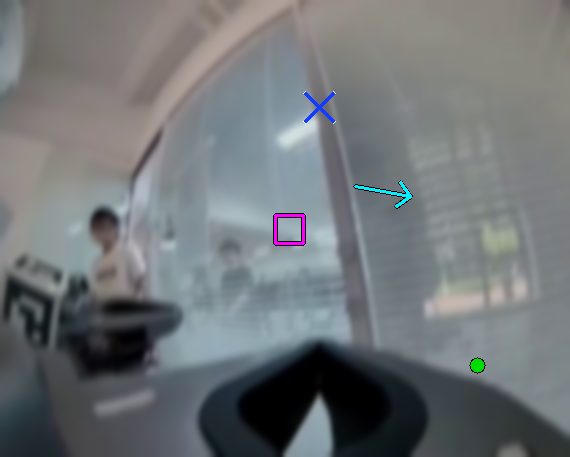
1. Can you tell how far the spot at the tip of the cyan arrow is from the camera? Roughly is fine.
227 millimetres
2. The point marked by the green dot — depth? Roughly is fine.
126 millimetres
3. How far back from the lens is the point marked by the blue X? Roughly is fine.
350 millimetres
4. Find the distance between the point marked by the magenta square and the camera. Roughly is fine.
352 millimetres
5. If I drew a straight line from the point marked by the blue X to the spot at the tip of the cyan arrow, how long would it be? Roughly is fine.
258 millimetres
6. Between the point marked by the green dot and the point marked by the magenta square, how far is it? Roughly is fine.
379 millimetres
